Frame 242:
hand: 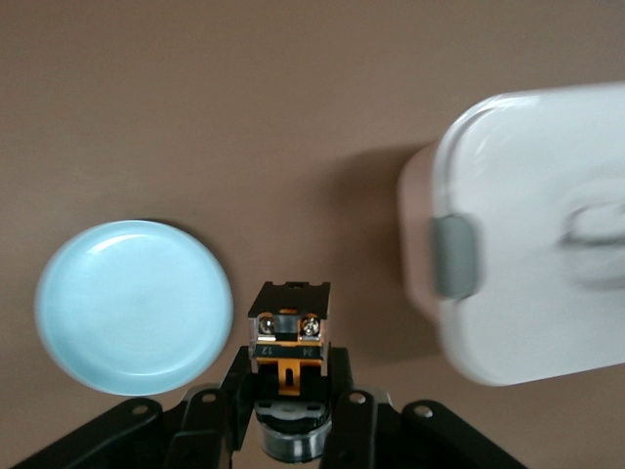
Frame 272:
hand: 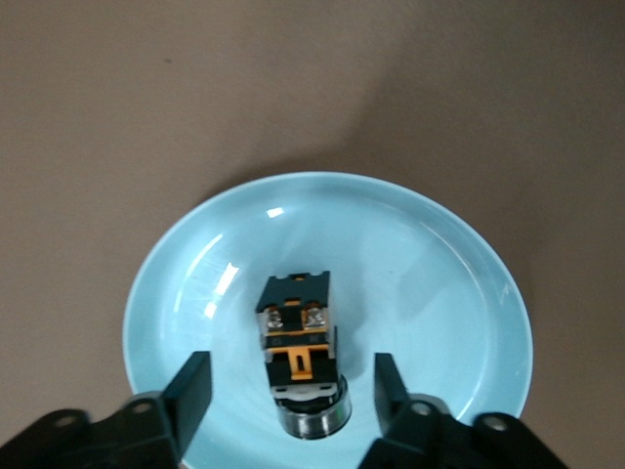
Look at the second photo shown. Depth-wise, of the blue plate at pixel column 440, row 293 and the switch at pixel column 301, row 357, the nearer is the switch.
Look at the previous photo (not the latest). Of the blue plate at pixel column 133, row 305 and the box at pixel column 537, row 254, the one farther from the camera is the blue plate.
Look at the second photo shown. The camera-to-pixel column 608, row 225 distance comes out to 6 in.
